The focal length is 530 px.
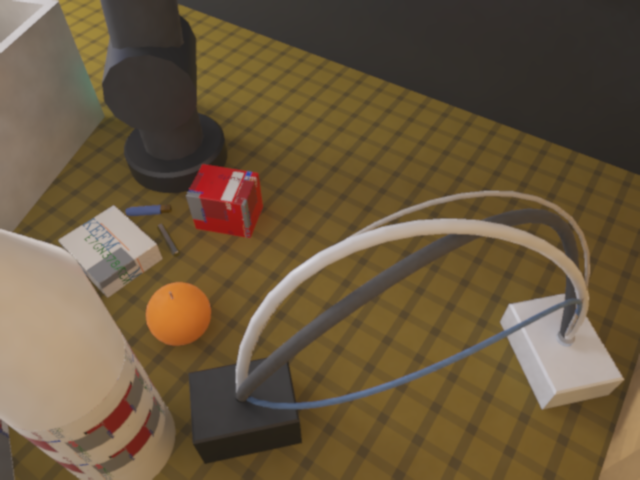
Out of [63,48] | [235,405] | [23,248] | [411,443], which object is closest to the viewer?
[23,248]

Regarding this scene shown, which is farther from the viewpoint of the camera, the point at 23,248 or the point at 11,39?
the point at 11,39

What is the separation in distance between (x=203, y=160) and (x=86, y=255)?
177 mm

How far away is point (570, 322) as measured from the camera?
19.21 inches

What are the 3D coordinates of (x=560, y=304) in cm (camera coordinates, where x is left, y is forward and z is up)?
(-17.9, 39.8, -4.8)

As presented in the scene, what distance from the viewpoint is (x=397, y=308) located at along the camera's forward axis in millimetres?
563

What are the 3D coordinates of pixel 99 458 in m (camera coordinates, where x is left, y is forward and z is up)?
(0.159, 0.385, -0.157)

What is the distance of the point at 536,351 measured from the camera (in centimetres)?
48.9

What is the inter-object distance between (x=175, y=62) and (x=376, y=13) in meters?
0.330

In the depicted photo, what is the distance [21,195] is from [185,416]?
1.141ft

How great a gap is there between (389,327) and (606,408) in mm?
212

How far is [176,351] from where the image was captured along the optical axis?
535 millimetres

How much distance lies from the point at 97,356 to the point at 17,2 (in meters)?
0.526

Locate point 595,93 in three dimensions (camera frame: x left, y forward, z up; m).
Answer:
(-0.332, 0.645, 0.177)

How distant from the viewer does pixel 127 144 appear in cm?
67.7

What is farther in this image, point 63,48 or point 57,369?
point 63,48

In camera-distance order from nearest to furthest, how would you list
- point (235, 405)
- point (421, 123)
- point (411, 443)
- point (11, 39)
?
point (235, 405) → point (411, 443) → point (11, 39) → point (421, 123)

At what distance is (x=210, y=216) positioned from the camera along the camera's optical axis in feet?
1.994

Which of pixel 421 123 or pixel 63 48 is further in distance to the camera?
pixel 421 123

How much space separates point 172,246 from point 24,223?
0.631ft

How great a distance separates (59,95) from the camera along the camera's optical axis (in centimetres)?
66.8

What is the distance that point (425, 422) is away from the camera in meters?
0.488

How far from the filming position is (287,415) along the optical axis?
0.435 metres
